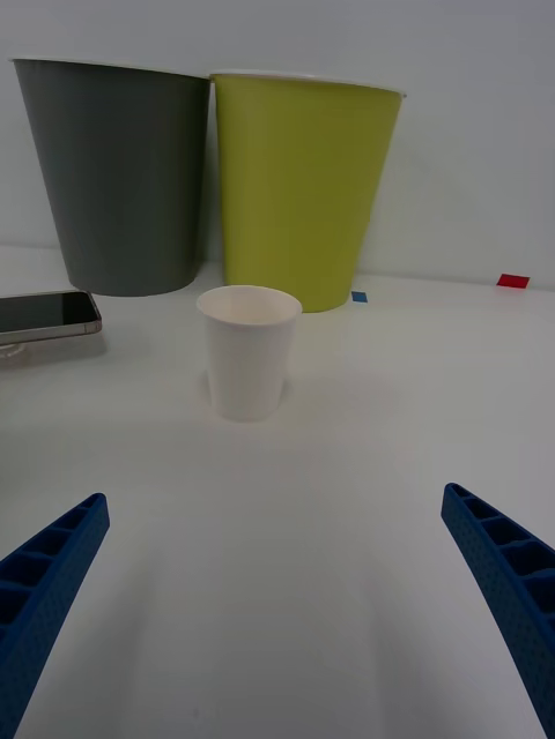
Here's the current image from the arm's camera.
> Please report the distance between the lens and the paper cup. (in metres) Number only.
0.29
